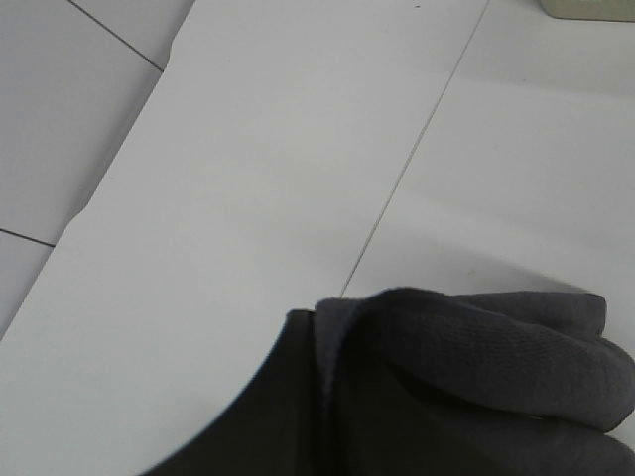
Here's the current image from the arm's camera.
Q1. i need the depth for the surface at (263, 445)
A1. The depth is 6.5 cm.

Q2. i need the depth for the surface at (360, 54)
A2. The depth is 69.5 cm.

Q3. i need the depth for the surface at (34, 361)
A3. The depth is 83.8 cm.

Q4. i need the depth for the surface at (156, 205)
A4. The depth is 81.4 cm.

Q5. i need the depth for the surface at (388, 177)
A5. The depth is 60.2 cm.

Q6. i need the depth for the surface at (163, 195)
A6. The depth is 81.2 cm.

